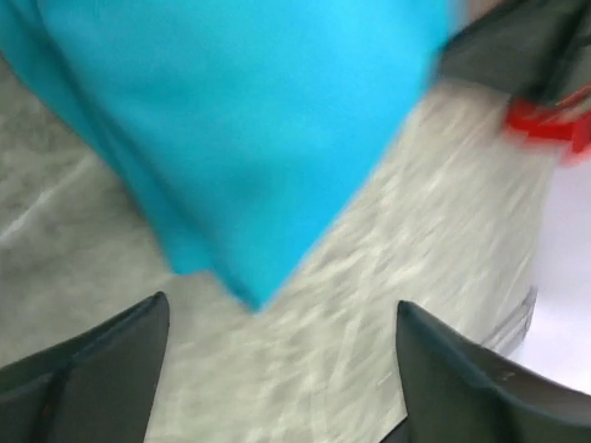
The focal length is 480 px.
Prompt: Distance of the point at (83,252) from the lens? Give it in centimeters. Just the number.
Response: 18.8

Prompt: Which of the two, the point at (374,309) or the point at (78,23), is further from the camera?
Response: point at (374,309)

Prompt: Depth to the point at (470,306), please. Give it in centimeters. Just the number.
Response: 54.9

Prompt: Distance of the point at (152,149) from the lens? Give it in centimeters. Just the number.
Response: 16.8

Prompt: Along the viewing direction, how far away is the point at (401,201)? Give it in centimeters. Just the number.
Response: 37.0

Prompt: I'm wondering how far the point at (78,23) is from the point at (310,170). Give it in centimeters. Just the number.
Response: 11.2

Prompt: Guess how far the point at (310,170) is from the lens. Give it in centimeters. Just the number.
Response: 22.1

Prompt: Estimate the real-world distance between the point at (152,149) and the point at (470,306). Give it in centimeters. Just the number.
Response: 47.5

